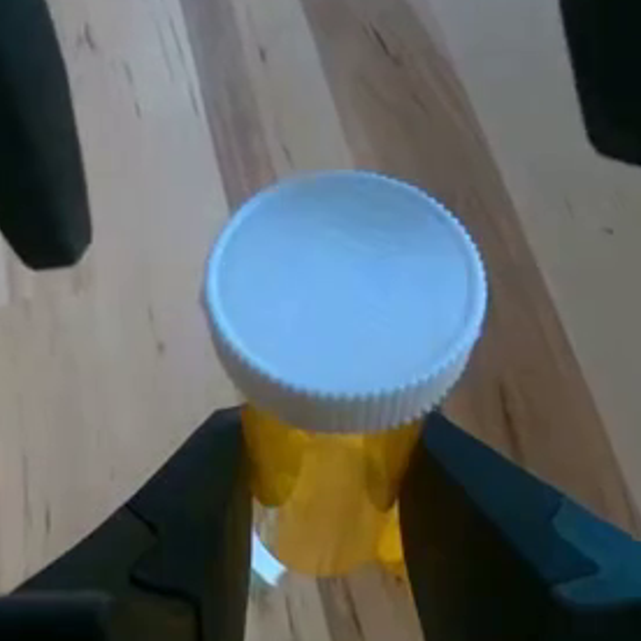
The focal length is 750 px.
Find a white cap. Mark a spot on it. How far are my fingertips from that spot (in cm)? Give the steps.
Where the fingertips would meet: pixel (327, 437), depth ≈ 10.9 cm
White cap: pixel (347, 286), depth ≈ 6.8 cm
Ahead = object depth − fingertip depth = 6.8 − 10.9 = -4.1 cm
Right of the fingertips ≈ -0.2 cm
Down from the fingertips ≈ -2.1 cm
Distance = √(ahead² + right² + down²) = √((-4.1)² + (-0.2)² + (-2.1)²) = 4.6 cm
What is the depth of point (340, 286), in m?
0.068
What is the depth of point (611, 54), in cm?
6.2
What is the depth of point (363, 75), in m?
0.261
